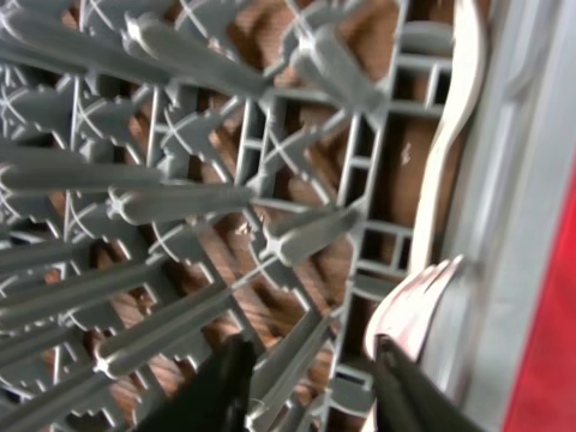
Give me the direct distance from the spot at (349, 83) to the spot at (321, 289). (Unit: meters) 0.110
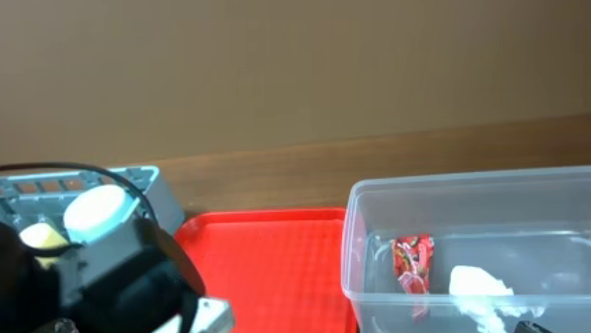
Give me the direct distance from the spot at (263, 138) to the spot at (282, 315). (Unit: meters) 0.400
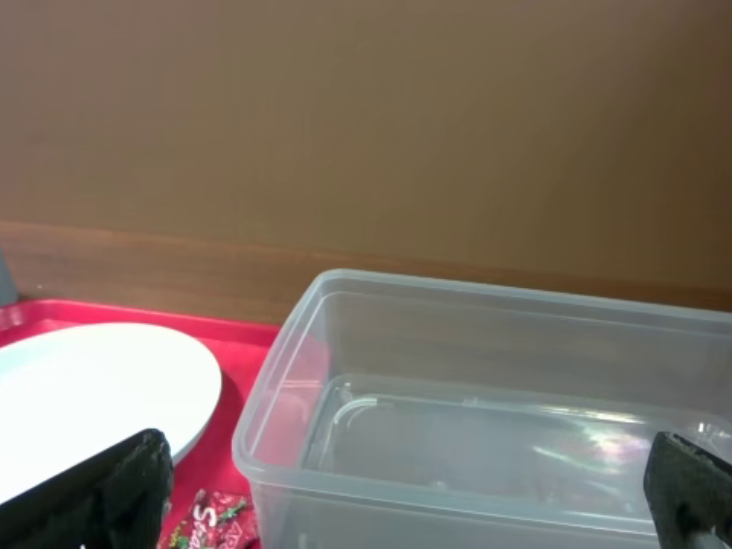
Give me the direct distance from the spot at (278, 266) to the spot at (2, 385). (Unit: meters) 0.279
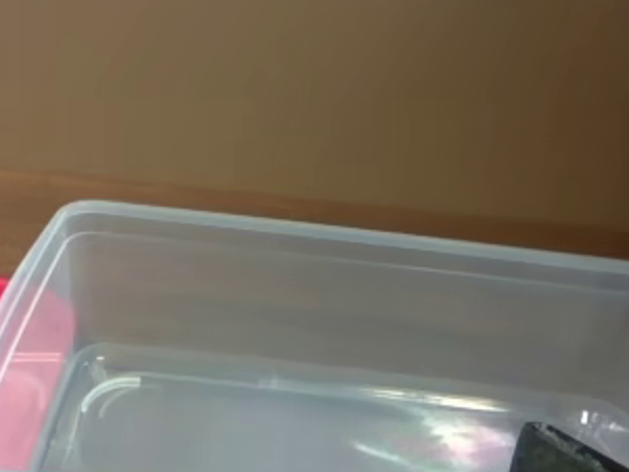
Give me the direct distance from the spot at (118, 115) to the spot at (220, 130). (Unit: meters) 0.091
